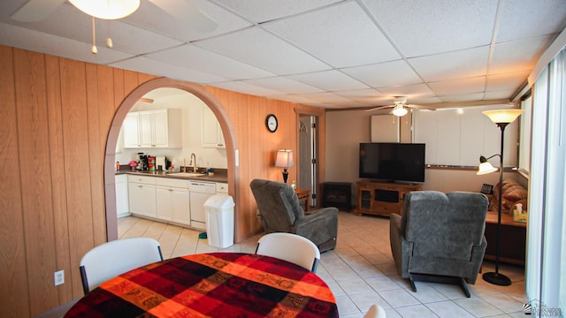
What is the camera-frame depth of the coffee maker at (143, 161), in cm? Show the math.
Edges: (143, 152), (142, 171)
Physical size parallel to the image plane ≈ 39.6 cm
Apparent size = sqrt((143 - 142)^2 + (171 - 152)^2) = 19 px
Focal length ≈ 300 px
Depth = focal length * physical size / apparent size = 300 * 39.6 / 19 = 625.3 cm
